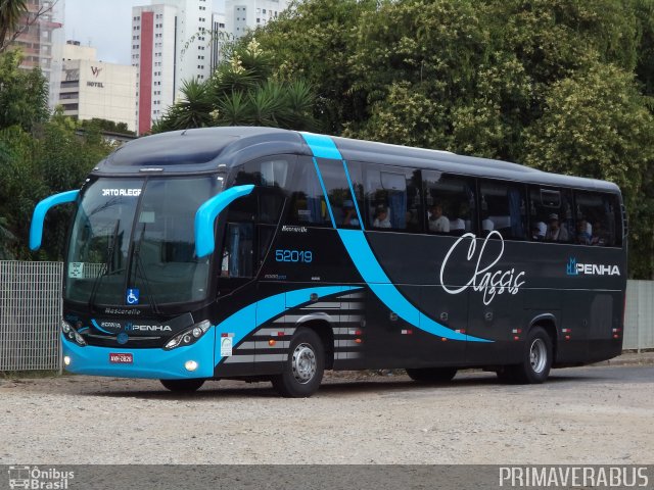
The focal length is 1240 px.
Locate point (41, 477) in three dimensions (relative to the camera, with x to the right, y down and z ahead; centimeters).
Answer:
(-214, 174, 928)

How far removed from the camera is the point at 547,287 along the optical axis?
2317 cm

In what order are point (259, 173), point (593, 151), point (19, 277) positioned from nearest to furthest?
point (259, 173)
point (19, 277)
point (593, 151)

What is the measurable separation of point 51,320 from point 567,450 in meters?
11.6

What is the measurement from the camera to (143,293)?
53.4 ft

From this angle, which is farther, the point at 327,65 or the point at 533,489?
the point at 327,65

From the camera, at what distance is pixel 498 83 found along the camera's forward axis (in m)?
32.6

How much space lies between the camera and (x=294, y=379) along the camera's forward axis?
17.5 meters

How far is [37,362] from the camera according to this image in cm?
2072

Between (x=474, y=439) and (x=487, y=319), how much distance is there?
31.4 ft

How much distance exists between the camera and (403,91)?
32.2 m

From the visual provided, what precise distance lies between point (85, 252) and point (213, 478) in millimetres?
7869

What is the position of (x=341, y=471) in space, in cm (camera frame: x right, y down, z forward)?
(12, 187, 1022)

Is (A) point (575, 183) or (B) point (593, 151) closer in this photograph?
(A) point (575, 183)

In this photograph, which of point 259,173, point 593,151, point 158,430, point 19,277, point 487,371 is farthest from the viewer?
point 593,151

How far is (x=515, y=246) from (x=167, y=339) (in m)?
8.26

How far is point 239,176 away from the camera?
16.6m

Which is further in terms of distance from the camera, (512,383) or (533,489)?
(512,383)

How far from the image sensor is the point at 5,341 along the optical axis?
2030 centimetres

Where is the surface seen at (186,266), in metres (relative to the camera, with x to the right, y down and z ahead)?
(-1.83, 0.29, 16.17)

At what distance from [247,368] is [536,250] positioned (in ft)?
26.1

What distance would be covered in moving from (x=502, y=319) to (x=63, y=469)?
44.5 ft

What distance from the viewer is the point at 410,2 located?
110 ft
